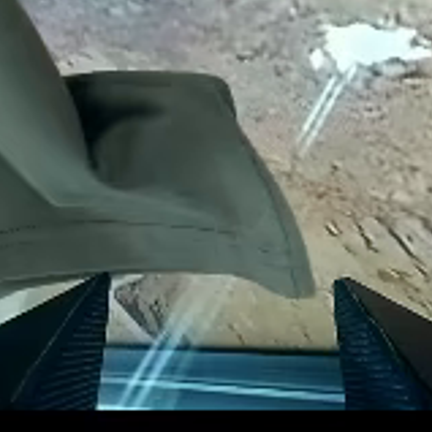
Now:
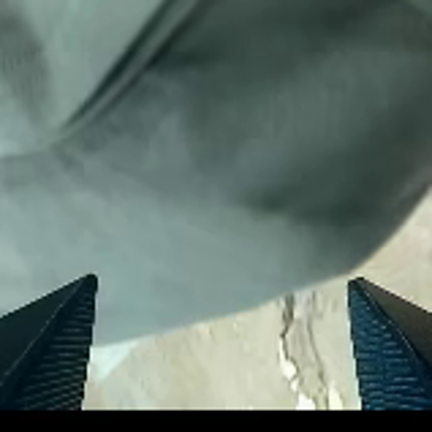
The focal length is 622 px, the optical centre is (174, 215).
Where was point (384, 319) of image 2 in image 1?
on the gripper
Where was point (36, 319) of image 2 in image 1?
on the gripper
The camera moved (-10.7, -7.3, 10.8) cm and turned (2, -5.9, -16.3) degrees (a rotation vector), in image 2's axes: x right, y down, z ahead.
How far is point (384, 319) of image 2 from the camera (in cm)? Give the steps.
Same point in image 1: it moves with the camera, so can't triangulate
Depth by eye ≈ 14.4 cm
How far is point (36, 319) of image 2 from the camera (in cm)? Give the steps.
Same point in image 1: it moves with the camera, so can't triangulate
Depth by eye ≈ 14.0 cm
